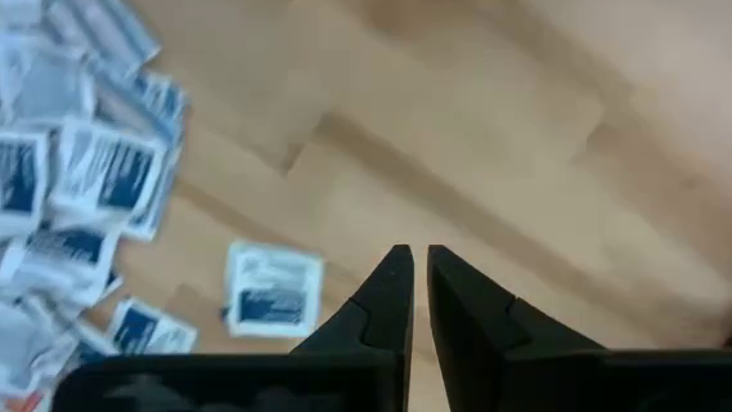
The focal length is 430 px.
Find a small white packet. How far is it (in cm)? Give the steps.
Pixel: (272, 273)
Edge pixels: (228, 288), (321, 291)
Size in the image = √((321 − 228)² + (291 − 288)²) = 93 px
Actual size ≈ 5.3 cm
Distance = focal length × actual size ÷ size in the image = 430 × 5.3 ÷ 93 = 24.5 cm
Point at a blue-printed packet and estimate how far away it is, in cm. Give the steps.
Pixel: (12, 151)
Edge pixels: (14, 131), (14, 234)
Size in the image = 234 − 131 = 103 px
Actual size ≈ 5.3 cm
Distance = focal length × actual size ÷ size in the image = 430 × 5.3 ÷ 103 = 22.1 cm
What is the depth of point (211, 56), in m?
0.218
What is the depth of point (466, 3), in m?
0.218
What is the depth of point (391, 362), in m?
0.042
